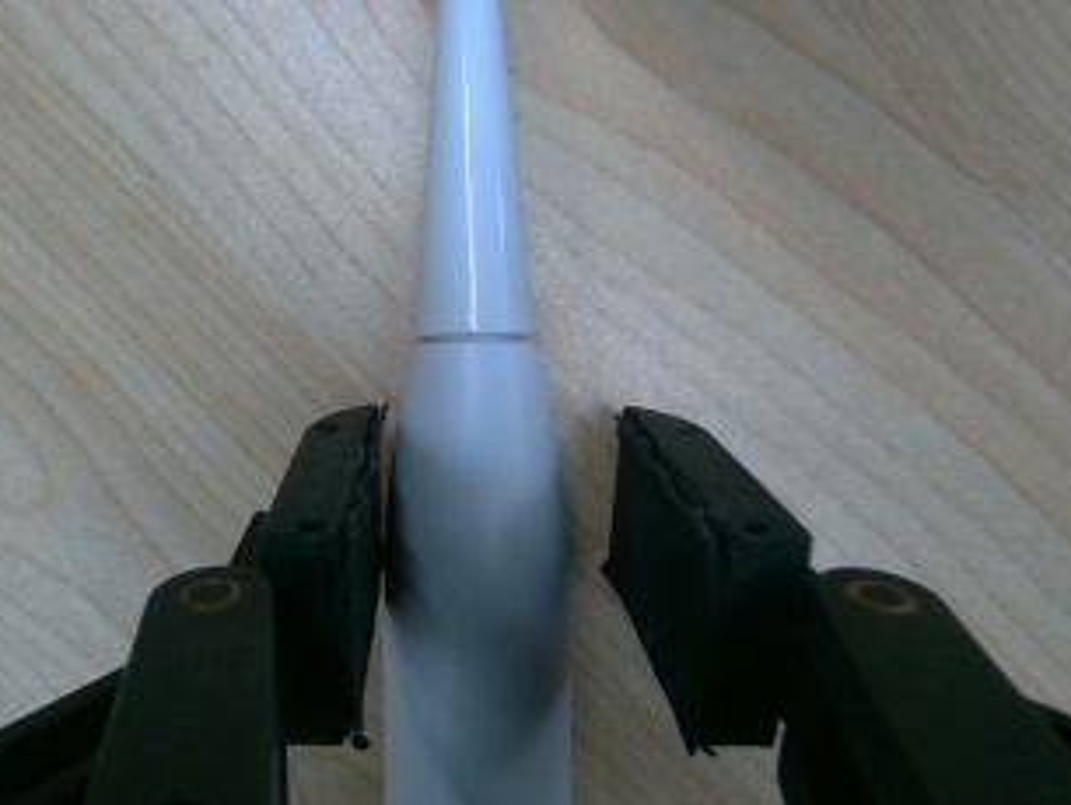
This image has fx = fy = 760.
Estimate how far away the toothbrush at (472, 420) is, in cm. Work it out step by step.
Real span ≈ 1.7 cm
Edge pixels: (400, 420), (551, 420)
Span in the image = 551 - 400 = 151 px
Depth = focal length · real span / span in the image = 760 · 1.7 / 151 = 8.6 cm
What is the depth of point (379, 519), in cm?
8.6
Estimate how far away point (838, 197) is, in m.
0.11
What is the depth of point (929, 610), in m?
0.07
